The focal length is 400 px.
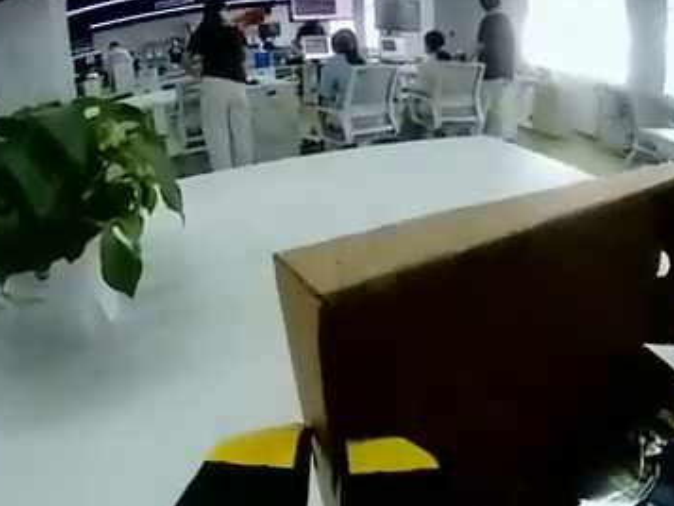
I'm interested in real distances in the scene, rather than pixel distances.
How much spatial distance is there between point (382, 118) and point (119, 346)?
2611 mm

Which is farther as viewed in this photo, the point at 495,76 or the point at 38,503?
the point at 495,76

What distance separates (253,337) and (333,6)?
3.232 metres

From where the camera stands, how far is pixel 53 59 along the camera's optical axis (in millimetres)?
3561

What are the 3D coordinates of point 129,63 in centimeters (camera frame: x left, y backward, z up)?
(272.5, -429.0, 249.5)

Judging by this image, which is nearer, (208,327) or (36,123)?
(36,123)

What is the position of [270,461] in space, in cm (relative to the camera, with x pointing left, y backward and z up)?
(1.6, -8.8, -5.1)

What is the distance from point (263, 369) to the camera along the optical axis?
394 millimetres

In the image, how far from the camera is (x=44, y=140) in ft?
0.888

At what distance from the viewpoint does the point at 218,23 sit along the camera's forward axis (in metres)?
2.211

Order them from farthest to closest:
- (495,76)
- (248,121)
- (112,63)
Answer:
(112,63) → (495,76) → (248,121)

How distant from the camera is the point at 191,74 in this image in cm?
242.1

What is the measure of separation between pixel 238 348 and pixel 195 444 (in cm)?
13.0

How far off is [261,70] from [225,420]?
5.238 m

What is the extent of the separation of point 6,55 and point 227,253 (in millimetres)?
5295

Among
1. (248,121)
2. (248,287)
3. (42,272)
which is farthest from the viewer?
(248,121)

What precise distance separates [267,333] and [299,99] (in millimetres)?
2864

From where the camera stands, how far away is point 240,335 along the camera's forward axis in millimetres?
441

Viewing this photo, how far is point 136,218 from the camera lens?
0.397m

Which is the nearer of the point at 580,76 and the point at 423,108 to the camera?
the point at 423,108

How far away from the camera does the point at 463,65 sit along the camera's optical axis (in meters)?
2.746

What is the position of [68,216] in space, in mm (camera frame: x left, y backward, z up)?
(259, -321, 34)

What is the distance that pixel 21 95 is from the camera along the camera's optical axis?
349.5cm
